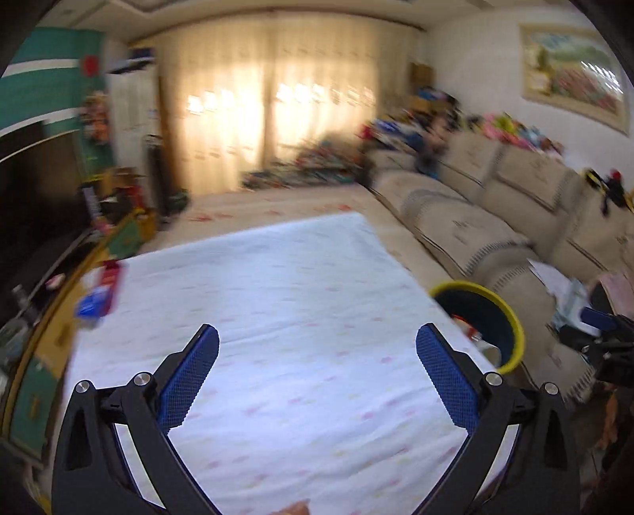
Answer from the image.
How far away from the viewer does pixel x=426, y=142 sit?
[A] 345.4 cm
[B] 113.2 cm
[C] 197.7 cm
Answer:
C
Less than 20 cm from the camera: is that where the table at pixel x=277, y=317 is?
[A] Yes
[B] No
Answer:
B
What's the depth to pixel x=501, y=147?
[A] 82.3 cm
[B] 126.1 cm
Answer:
B
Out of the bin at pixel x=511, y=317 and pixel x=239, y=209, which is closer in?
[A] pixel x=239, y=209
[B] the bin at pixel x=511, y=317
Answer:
B
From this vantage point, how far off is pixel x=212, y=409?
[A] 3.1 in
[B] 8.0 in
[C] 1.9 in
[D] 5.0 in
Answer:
B
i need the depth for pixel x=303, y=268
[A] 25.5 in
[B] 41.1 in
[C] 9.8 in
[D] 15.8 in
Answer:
D
